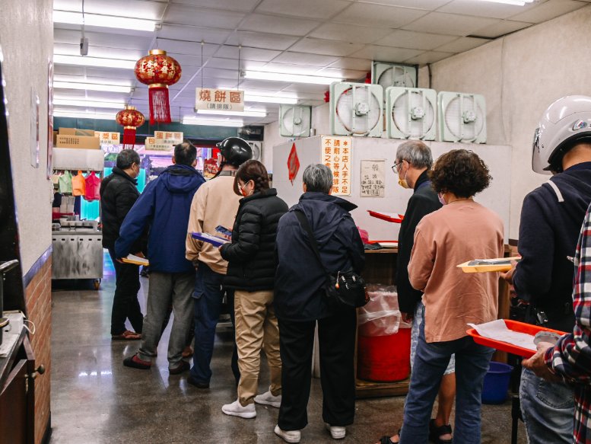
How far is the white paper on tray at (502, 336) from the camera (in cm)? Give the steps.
Edges: (468, 324), (533, 341)
True size ~ 21.1 cm
Size in pixels = sqrt((533 - 468)**2 + (341 - 324)**2) = 67 px
Focal length ~ 580 px
Depth = focal length * true size / size in pixels = 580 * 21.1 / 67 = 182.7 cm
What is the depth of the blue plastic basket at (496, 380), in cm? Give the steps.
Edges: (499, 362), (493, 404)
True size ~ 30.8 cm
Size in pixels = sqrt((499 - 493)**2 + (404 - 362)**2) = 42 px
Depth = focal length * true size / size in pixels = 580 * 30.8 / 42 = 425.3 cm
